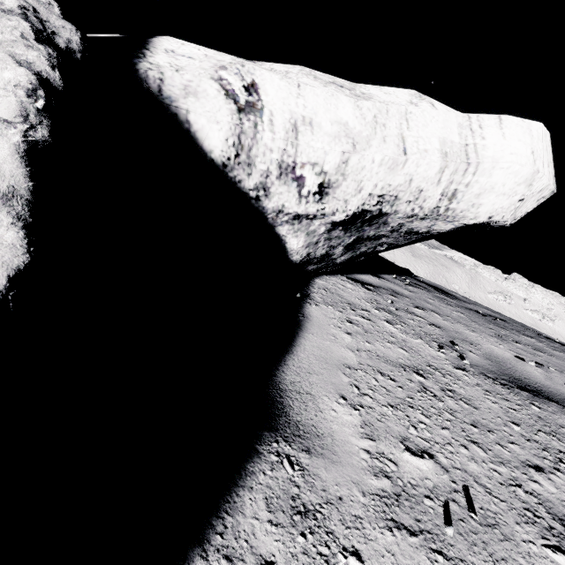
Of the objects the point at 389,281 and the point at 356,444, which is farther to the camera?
the point at 389,281

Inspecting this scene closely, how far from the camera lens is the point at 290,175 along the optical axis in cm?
241

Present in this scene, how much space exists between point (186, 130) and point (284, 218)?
109 cm

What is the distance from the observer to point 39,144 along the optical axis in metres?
1.04

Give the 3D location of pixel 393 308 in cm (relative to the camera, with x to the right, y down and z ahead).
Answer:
(127, 30, 324)

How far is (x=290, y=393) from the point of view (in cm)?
165

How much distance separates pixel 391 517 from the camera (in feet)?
3.67

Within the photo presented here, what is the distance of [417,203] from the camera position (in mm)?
2809

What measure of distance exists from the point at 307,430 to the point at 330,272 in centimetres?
312

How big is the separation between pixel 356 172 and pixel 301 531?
7.97 feet

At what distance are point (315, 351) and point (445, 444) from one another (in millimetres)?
933

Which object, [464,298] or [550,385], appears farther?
[464,298]

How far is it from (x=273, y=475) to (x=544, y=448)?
181 centimetres

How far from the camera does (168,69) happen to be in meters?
1.98

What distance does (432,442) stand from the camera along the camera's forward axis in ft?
5.13

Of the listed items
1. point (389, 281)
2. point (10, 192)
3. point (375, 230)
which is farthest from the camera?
point (389, 281)

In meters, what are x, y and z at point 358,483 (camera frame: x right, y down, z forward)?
(0.33, 0.87, 1.22)

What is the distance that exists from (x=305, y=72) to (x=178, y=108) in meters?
1.50

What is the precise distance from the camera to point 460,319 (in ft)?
13.2

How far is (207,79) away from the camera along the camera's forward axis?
2094 mm

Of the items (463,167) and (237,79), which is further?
(463,167)

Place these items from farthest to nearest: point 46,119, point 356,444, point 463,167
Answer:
point 463,167
point 356,444
point 46,119

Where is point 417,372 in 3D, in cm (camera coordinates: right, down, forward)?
(106, 71, 223)
